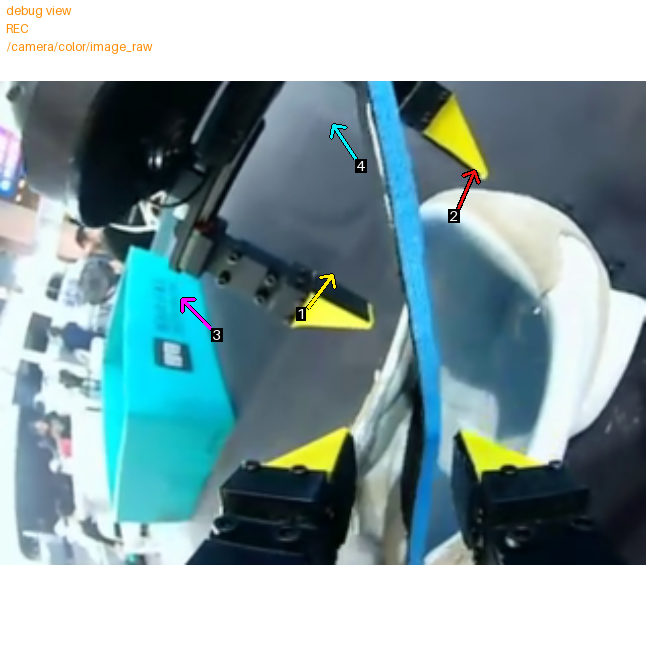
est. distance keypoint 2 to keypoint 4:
0.323 m
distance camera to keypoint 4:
0.405 m
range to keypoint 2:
0.138 m
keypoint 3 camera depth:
0.577 m
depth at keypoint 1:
0.344 m
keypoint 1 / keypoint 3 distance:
0.334 m
